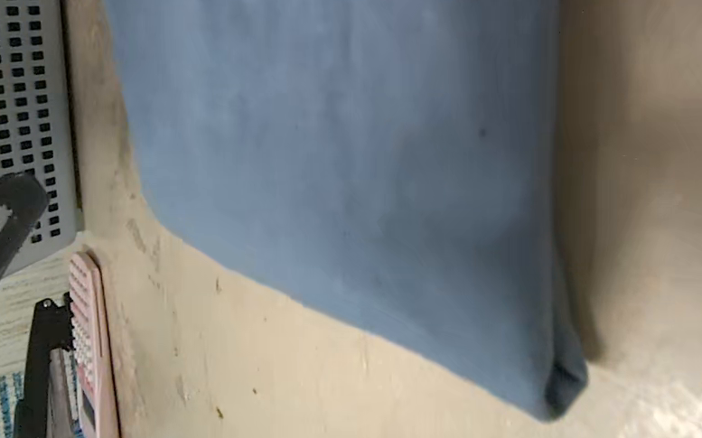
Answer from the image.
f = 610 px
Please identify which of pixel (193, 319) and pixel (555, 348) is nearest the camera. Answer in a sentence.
From the camera's viewpoint, the closer of pixel (193, 319) and pixel (555, 348) is pixel (555, 348).

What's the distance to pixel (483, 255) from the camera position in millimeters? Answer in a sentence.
Pixel (483, 255) is at a depth of 115 mm.

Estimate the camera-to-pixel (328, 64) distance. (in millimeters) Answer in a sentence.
Pixel (328, 64) has a depth from the camera of 135 mm.

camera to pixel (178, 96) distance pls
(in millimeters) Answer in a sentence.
Measured from the camera, pixel (178, 96) is 211 mm away.

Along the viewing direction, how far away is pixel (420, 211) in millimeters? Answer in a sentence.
Looking through the camera, pixel (420, 211) is about 123 mm away.

